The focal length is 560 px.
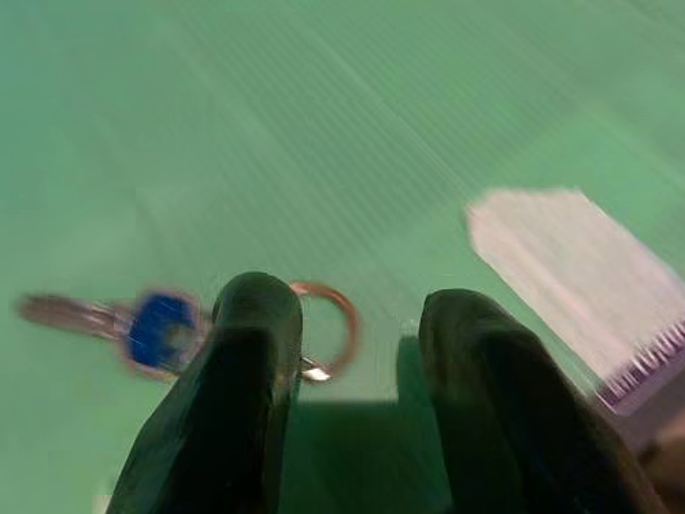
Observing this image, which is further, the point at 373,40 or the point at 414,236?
the point at 373,40

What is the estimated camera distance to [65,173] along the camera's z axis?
0.178m

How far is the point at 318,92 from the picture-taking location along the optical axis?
0.611 feet

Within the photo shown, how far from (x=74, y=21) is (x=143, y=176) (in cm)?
8.6

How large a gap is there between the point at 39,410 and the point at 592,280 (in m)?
0.149

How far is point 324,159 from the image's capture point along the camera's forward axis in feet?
0.571

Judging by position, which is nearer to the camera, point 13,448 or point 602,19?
point 13,448

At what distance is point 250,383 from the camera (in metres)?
0.073

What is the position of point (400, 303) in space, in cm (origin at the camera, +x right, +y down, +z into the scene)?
(1.5, 1.3, 14.9)

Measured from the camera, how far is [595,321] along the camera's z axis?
5.64 inches

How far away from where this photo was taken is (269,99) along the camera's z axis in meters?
0.187

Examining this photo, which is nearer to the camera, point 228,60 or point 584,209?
point 584,209

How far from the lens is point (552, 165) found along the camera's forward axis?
167mm

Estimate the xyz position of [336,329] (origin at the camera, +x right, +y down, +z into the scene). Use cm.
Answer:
(-0.2, 1.9, 14.6)

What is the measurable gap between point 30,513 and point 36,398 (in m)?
0.028

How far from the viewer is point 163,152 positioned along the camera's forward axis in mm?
179

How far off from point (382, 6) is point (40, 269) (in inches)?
5.78

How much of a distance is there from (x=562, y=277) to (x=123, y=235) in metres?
0.126

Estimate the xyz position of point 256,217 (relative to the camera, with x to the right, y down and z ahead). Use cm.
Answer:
(-2.6, -1.2, 16.6)

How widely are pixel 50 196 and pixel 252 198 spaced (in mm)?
67

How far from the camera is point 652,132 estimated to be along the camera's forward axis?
0.170 metres
